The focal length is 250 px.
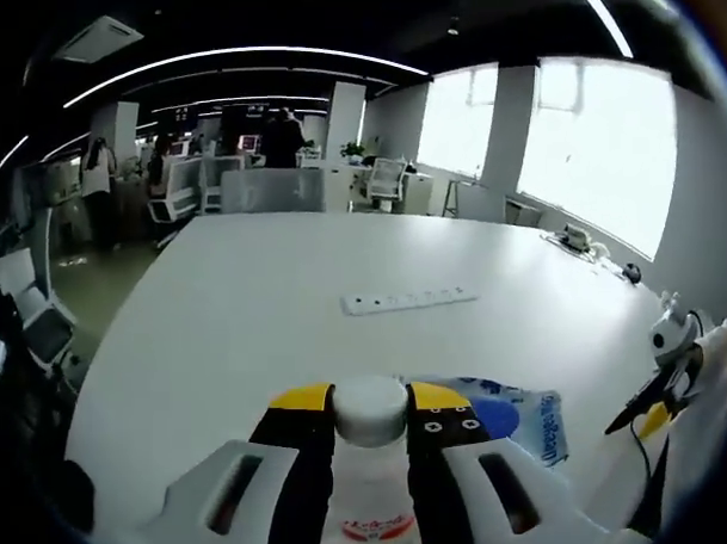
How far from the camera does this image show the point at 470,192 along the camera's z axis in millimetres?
1398

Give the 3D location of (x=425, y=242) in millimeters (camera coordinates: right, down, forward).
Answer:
(192, -91, 765)

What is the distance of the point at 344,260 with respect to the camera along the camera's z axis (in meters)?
0.59

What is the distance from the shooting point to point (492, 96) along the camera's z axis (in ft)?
7.96

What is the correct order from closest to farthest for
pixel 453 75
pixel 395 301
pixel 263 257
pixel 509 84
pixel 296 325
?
1. pixel 296 325
2. pixel 395 301
3. pixel 263 257
4. pixel 509 84
5. pixel 453 75

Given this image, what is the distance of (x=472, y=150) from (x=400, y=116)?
2381mm

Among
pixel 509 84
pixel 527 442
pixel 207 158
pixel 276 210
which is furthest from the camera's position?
pixel 509 84

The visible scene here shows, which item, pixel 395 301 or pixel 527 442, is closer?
pixel 527 442

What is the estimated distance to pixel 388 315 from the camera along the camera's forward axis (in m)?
0.42

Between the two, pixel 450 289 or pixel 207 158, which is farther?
pixel 207 158

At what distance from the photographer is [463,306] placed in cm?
47.3

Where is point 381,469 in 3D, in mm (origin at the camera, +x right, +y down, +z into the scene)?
(16, 194, 192)

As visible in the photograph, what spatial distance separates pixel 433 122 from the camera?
3658mm

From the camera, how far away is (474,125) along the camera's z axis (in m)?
2.86

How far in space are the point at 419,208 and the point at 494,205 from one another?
2.00 metres

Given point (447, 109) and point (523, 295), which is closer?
point (523, 295)

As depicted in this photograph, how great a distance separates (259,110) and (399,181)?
206.9cm

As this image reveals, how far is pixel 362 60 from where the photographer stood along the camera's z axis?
3564 millimetres

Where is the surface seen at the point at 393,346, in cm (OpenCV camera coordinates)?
(4.3, 10.9, 35.8)

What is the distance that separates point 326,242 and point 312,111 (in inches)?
228.72

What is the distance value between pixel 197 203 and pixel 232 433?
257.1 centimetres

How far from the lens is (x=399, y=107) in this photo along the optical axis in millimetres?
4602

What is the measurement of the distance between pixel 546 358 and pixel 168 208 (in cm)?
272.2
